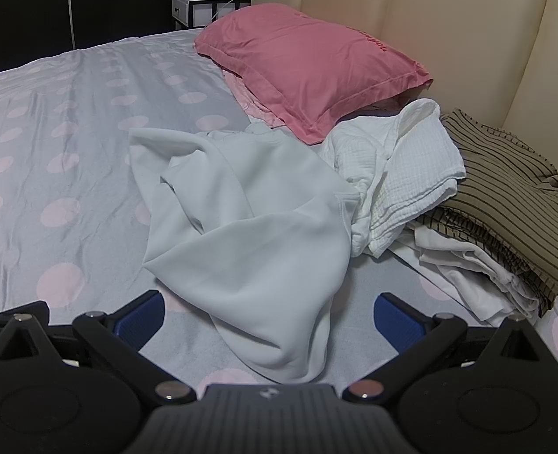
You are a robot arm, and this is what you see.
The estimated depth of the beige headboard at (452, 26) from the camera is 60.8 centimetres.
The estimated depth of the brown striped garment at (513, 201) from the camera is 31.9 centimetres.
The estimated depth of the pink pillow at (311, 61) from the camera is 67.6 centimetres.
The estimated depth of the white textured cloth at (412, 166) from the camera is 41.2 centimetres.
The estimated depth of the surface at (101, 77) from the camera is 82.1 centimetres.
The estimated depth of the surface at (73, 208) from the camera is 44.2 centimetres.
